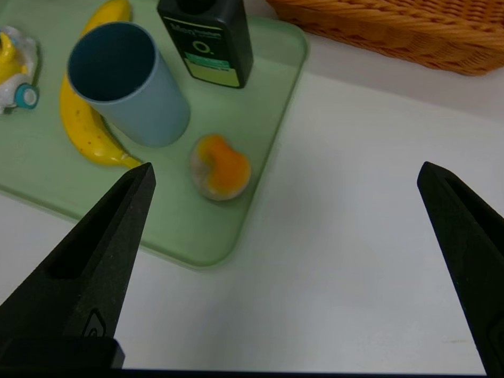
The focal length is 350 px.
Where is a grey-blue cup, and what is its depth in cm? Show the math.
Pixel: (121, 80)
Edges: (94, 29), (157, 146)
Size in pixels = √((157 − 94)² + (146 − 29)²) = 133 px
Real size ≈ 11.1 cm
Distance = focal length × real size ÷ size in pixels = 350 × 11.1 ÷ 133 = 29.2 cm
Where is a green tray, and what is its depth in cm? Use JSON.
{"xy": [10, 150], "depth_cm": 36.6}
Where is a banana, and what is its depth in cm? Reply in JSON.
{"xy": [90, 137], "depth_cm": 32.7}
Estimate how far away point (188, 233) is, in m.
0.326
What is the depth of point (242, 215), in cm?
32.6
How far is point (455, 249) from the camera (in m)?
0.094
